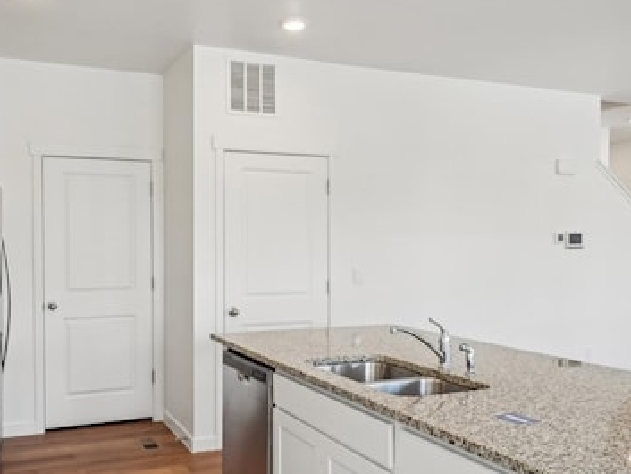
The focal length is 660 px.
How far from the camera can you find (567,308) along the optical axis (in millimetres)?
5832

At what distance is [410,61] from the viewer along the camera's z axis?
15.7 ft

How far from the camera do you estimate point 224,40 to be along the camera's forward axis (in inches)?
166

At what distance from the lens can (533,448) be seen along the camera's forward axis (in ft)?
4.84

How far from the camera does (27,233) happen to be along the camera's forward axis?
4.50 meters

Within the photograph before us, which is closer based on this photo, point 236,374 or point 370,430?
point 370,430

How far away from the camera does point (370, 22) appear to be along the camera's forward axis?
3.92m

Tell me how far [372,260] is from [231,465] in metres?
2.26

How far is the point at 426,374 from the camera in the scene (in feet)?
8.01

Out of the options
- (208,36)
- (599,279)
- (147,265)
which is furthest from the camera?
(599,279)

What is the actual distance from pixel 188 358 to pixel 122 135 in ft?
5.69

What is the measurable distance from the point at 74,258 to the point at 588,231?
435 cm

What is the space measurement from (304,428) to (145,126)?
10.5ft

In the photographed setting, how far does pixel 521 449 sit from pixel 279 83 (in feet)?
11.7

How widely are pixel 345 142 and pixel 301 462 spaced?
113 inches

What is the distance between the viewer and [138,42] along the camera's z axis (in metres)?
4.16

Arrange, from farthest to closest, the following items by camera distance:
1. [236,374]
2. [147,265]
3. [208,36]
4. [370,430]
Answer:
[147,265] → [208,36] → [236,374] → [370,430]

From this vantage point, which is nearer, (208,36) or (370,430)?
(370,430)

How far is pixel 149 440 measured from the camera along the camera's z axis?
4389 mm

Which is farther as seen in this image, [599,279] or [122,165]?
[599,279]

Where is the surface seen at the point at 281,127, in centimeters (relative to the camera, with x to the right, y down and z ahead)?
(-24, -75, 460)

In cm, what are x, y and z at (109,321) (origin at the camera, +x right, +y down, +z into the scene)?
(-153, 62, 477)

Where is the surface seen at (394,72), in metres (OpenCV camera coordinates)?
(0.58, -1.22, 5.02)
